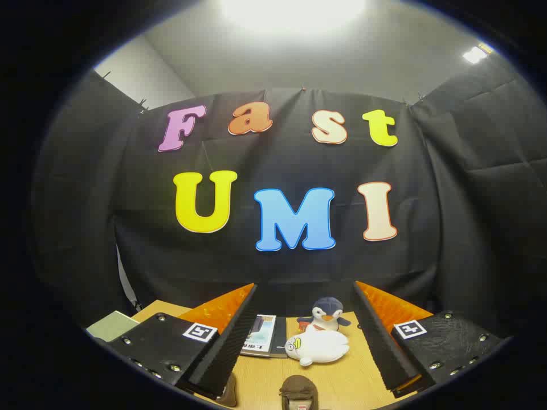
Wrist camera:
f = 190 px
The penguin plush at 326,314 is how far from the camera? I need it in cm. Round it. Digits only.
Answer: 46
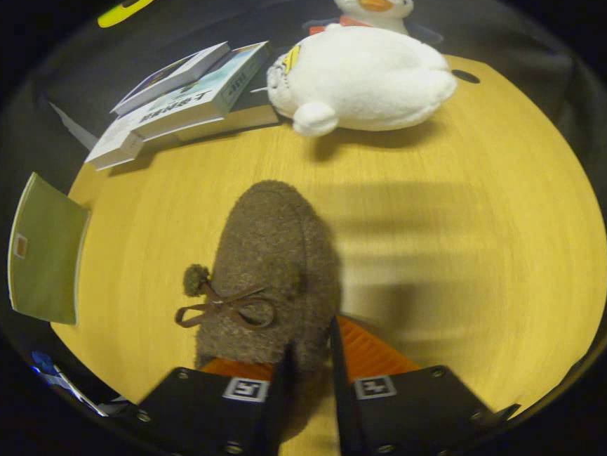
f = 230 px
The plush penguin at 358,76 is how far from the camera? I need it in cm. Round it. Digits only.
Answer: 14
